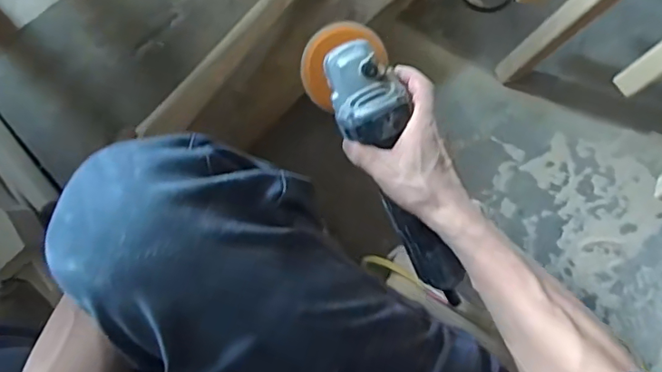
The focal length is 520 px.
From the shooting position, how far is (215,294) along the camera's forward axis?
0.306 m

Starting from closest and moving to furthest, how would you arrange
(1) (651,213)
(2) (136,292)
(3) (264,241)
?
(2) (136,292)
(3) (264,241)
(1) (651,213)

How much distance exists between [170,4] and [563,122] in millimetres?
664

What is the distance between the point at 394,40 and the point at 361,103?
1.647ft

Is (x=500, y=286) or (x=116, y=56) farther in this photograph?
(x=116, y=56)

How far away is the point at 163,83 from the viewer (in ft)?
2.482

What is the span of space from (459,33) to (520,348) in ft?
2.120

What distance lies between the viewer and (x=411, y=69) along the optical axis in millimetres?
512

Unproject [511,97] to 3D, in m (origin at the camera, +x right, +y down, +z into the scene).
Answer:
(0.309, -0.151, 0.882)

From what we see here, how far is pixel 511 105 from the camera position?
2.886 ft

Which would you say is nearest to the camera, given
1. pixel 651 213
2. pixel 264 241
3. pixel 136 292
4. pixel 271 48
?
pixel 136 292

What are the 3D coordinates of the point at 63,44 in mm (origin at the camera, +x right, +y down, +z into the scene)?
(-385, -203, 744)

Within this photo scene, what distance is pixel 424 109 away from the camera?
0.487 meters

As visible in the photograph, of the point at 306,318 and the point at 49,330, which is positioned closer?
the point at 306,318

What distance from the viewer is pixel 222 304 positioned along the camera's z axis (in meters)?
0.310

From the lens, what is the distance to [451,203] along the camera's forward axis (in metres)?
0.464

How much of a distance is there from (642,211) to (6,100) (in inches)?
39.33

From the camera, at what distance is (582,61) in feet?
2.940

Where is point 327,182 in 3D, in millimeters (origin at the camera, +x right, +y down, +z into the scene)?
(-5, -5, 808)

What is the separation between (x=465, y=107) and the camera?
890 mm

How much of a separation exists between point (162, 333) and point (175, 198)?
7.9cm

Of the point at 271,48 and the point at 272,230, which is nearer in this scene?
the point at 272,230

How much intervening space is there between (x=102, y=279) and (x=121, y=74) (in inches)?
21.70
